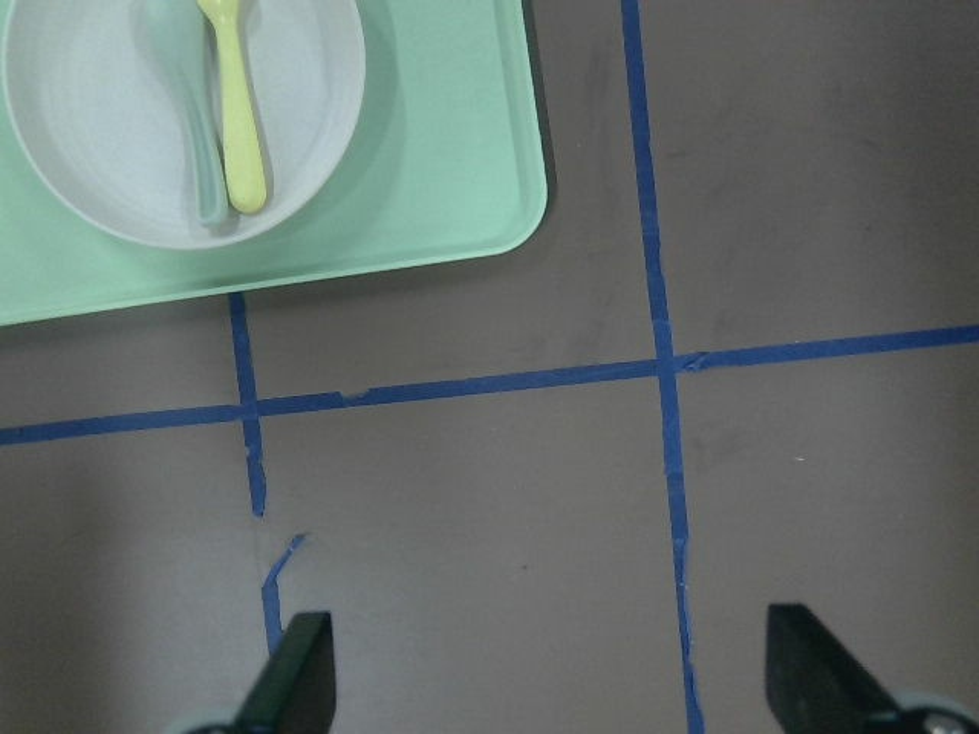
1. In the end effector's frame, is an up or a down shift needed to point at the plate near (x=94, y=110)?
up
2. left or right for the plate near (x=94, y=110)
left
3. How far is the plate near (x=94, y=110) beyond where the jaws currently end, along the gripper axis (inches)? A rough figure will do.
approximately 10in
